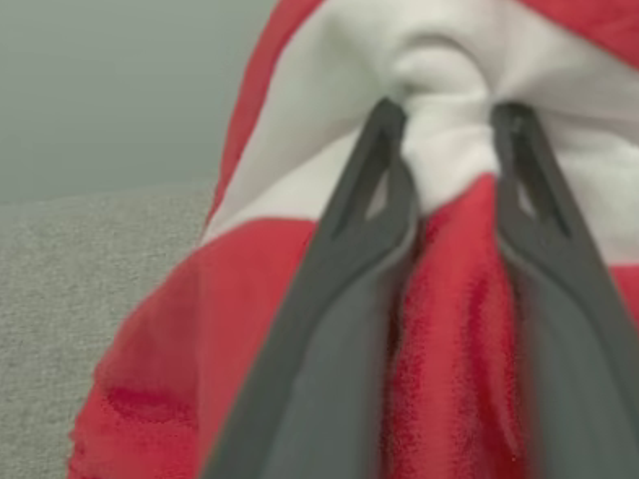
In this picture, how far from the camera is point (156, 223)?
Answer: 379mm
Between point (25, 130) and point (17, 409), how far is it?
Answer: 437mm
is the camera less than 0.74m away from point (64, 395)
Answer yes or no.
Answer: Yes
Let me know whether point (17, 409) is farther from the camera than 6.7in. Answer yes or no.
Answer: Yes
